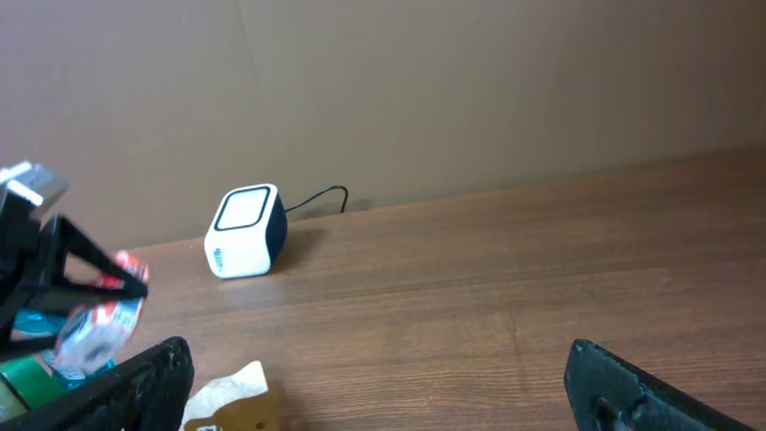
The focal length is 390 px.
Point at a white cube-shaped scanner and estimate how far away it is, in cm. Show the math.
Location: (245, 235)
Endpoints: (206, 235), (286, 226)
Apparent span = sqrt((286 - 206)^2 + (235 - 226)^2) = 81 px
True span ≈ 10.7 cm
Distance = focal length * true span / apparent span = 390 * 10.7 / 81 = 51.5 cm
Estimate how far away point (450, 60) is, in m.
0.54
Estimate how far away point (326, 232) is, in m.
0.59
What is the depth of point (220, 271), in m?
0.52
